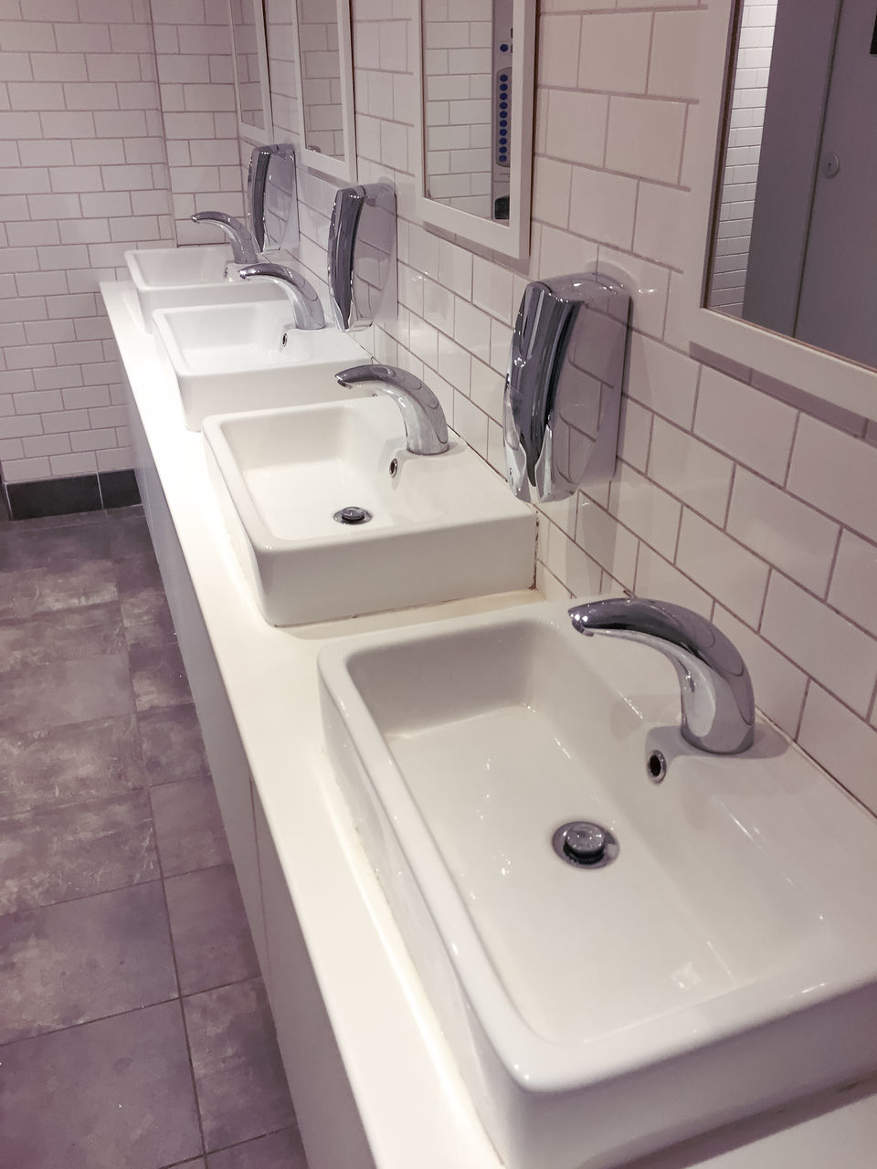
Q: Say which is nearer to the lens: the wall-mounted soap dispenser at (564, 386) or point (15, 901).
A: the wall-mounted soap dispenser at (564, 386)
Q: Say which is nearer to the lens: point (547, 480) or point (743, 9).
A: point (743, 9)
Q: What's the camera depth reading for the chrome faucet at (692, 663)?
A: approximately 1.36m
